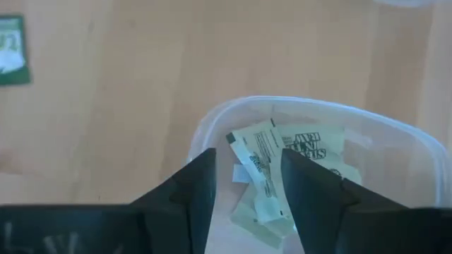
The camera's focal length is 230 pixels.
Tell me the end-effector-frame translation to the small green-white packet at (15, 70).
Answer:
Measured from the fingertips in the gripper's own frame, the small green-white packet at (15, 70) lies 134mm left, 40mm up and 40mm forward.
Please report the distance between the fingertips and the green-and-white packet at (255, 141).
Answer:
The green-and-white packet at (255, 141) sits 42mm from the gripper's fingertips.
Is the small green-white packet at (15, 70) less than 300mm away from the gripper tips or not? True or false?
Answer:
true
